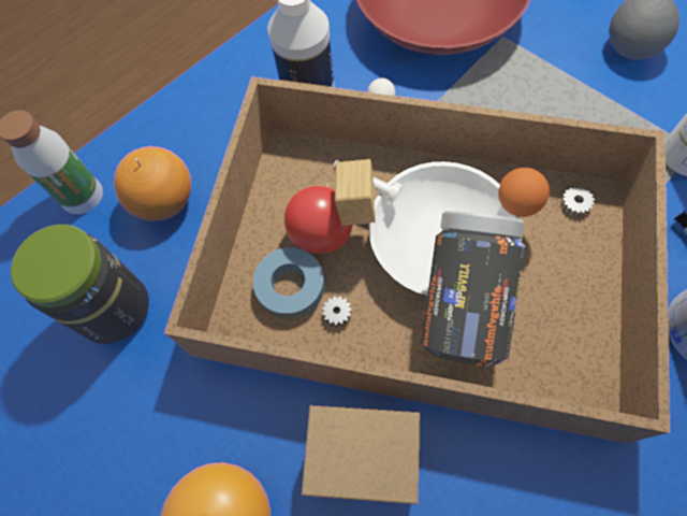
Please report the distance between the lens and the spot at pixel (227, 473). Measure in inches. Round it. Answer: 16 inches
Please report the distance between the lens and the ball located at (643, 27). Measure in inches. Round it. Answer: 23 inches
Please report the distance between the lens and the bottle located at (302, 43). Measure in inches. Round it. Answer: 21 inches
